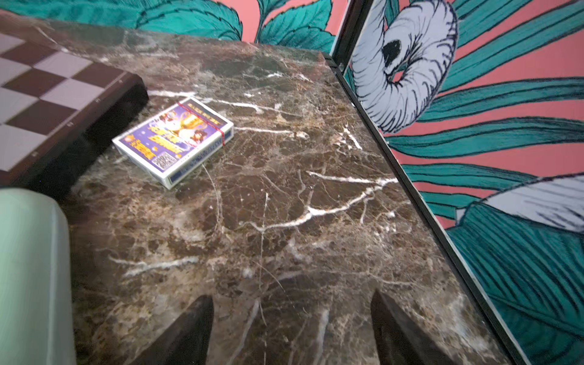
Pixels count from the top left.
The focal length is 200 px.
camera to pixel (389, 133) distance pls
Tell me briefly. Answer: Approximately 14.6 inches.
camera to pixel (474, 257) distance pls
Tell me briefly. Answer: Approximately 10.3 inches.
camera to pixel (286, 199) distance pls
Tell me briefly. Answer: Approximately 8.1 inches.
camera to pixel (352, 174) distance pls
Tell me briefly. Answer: Approximately 9.7 inches.
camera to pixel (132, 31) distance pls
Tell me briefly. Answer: Approximately 11.7 inches.
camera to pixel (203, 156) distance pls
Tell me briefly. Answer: Approximately 7.9 inches.
